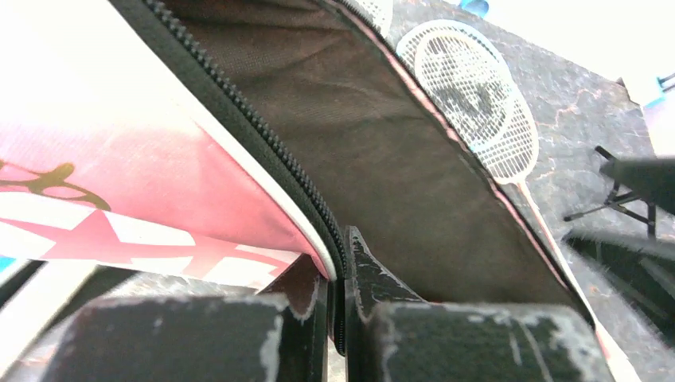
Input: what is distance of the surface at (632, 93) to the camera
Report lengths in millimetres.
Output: 700
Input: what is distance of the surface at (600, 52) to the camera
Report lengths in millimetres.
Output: 673
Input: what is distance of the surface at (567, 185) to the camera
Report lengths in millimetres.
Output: 530
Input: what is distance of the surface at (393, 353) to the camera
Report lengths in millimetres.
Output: 31
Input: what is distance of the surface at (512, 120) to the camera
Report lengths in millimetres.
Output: 522
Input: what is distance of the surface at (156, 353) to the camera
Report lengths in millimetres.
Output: 30
